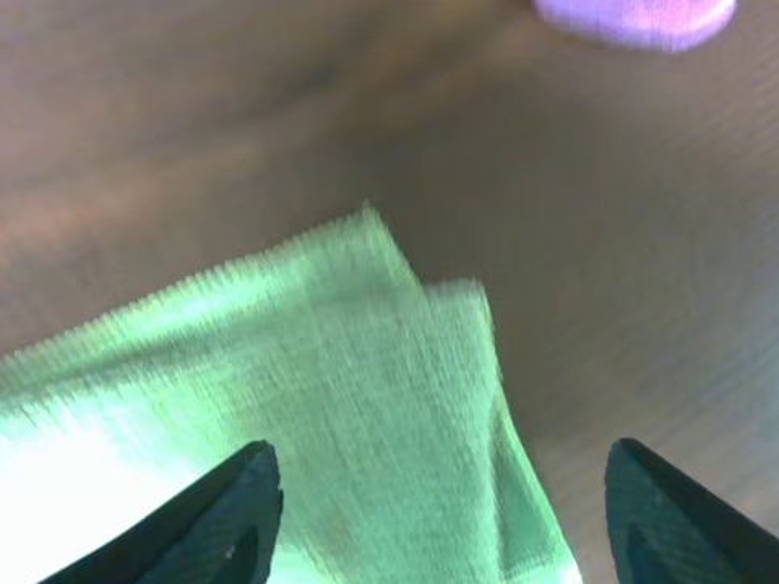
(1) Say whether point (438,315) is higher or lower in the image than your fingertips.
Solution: Higher.
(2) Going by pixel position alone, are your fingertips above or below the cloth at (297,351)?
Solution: Below.
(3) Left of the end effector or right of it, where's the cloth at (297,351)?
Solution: Left.
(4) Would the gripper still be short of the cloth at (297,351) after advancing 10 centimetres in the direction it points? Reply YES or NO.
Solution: NO.
